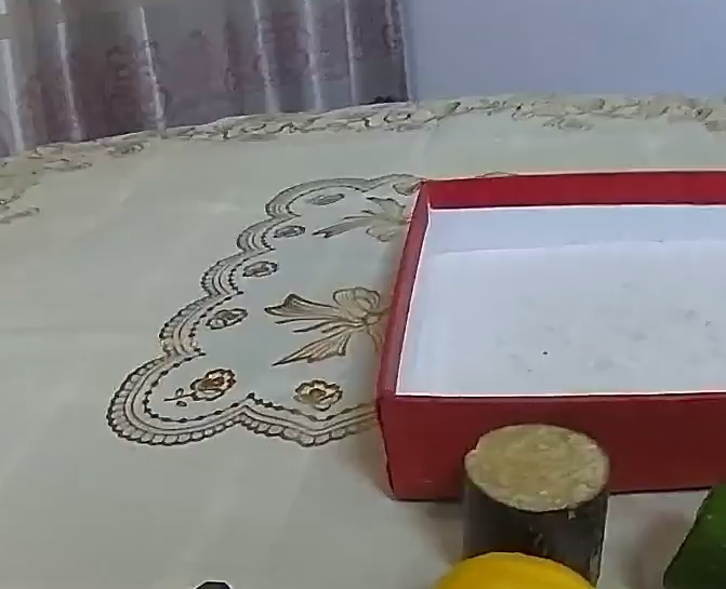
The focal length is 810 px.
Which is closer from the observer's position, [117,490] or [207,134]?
[117,490]

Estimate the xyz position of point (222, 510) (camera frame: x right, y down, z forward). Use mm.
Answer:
(-43, 62, 232)

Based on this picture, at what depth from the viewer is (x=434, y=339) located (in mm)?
306

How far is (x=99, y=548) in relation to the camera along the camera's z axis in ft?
0.730

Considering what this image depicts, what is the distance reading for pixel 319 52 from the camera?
1349mm

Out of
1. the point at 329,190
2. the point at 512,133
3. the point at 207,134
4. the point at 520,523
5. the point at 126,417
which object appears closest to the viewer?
the point at 520,523

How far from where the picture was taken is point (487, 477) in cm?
18.0

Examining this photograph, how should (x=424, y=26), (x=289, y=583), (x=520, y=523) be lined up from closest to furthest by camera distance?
(x=520, y=523), (x=289, y=583), (x=424, y=26)

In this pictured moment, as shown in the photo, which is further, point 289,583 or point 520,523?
point 289,583

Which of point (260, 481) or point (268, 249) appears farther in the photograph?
point (268, 249)

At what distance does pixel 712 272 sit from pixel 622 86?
3.462ft

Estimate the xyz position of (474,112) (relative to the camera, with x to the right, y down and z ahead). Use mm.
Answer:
(87, -149, 644)

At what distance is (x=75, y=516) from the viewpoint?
23.8cm

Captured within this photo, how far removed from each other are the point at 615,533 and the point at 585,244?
19.3 cm

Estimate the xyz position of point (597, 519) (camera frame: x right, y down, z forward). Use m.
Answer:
(0.053, 0.051, 0.173)

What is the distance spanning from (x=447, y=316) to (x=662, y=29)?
1099 mm

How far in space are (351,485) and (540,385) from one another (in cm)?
7.6

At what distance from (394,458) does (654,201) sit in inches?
8.35

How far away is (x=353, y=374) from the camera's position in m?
0.296

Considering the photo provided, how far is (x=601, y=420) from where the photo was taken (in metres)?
0.200

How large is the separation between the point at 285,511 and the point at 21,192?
478mm

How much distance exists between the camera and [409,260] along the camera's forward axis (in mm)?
302

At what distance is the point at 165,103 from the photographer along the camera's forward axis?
1070 millimetres
